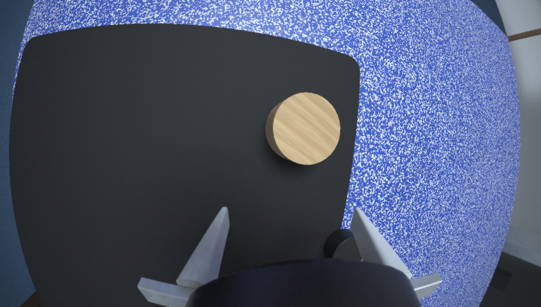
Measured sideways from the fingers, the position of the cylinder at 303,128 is 0.9 cm right.
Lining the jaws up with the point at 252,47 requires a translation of 2.8 cm left and 9.4 cm up.
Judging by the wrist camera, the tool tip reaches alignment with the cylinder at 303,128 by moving up.
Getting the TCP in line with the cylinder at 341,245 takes 4.7 cm right and 5.6 cm down.
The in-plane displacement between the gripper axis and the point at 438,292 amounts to 28.2 cm right and 24.1 cm down.
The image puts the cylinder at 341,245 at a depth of 16.6 cm.
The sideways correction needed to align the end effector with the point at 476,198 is 33.0 cm right.
